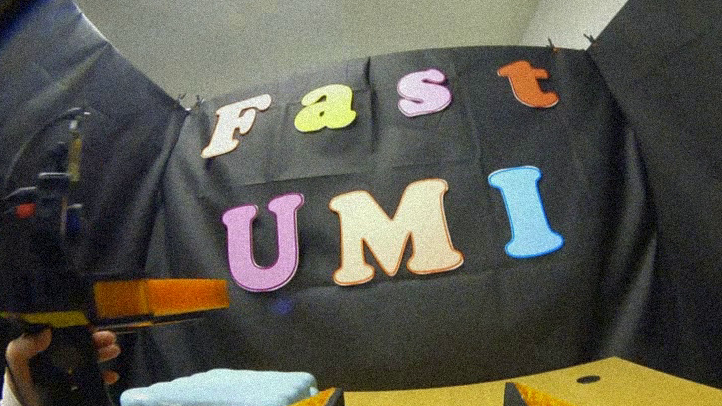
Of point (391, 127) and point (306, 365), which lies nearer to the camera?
point (306, 365)
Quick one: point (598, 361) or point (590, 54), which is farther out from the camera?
point (590, 54)
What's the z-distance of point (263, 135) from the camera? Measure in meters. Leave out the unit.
1.174
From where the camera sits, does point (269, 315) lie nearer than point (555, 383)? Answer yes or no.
no
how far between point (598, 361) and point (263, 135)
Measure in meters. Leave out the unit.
1.373
